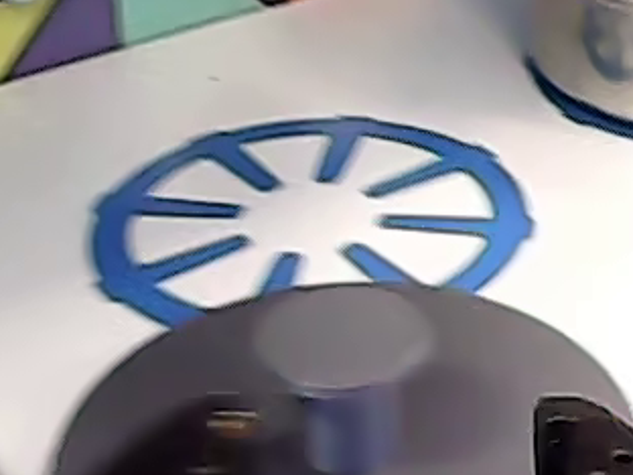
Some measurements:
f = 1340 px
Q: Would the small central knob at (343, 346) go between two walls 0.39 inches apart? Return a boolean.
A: False
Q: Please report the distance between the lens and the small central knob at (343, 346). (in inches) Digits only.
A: 8.0
